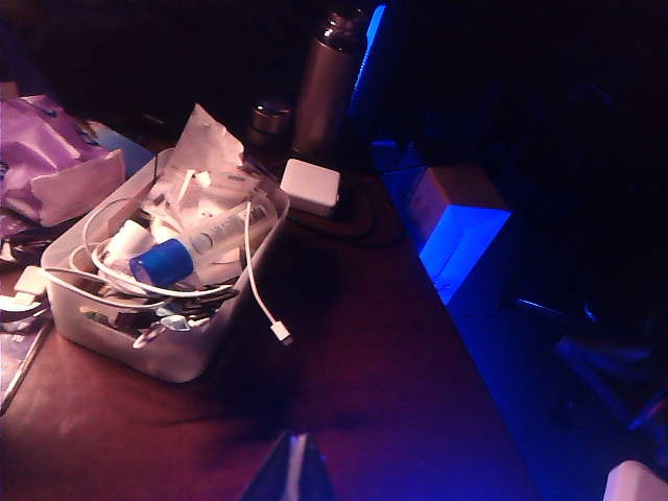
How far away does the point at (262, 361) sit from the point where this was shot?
0.47 metres
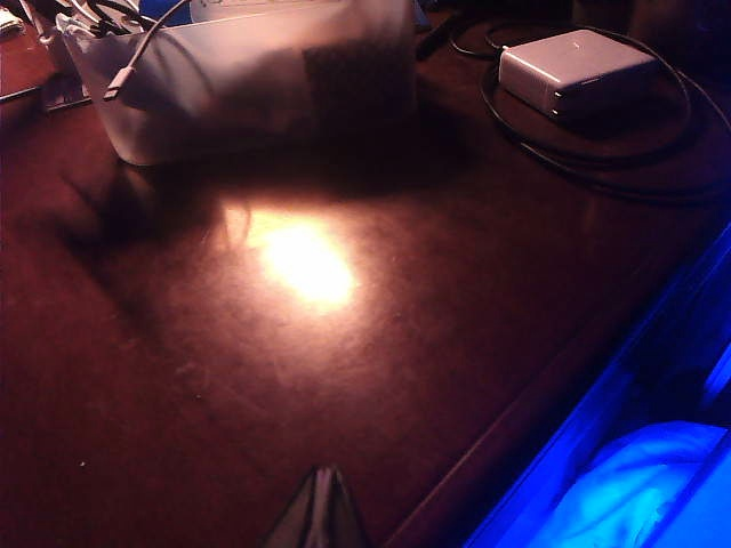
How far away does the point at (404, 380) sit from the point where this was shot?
0.21 metres
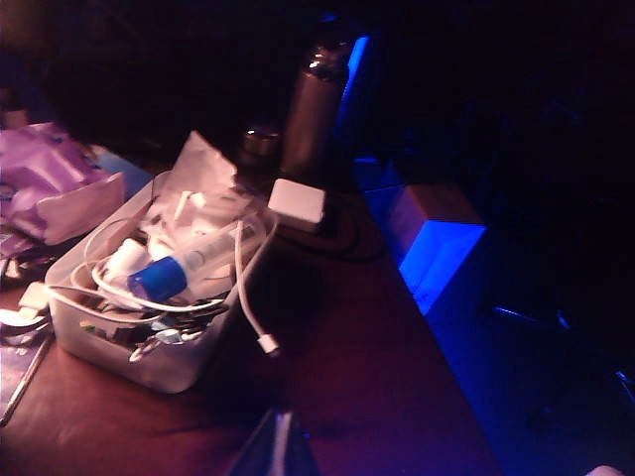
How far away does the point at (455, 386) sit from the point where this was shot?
0.53 metres
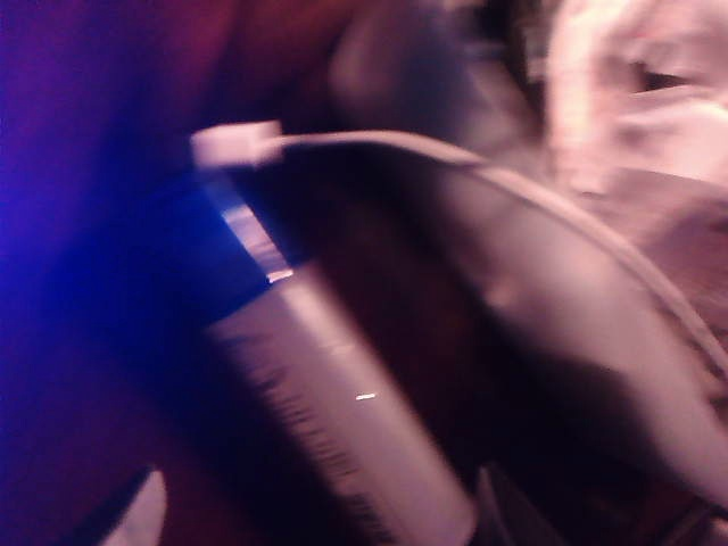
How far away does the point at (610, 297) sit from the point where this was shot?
0.15 metres
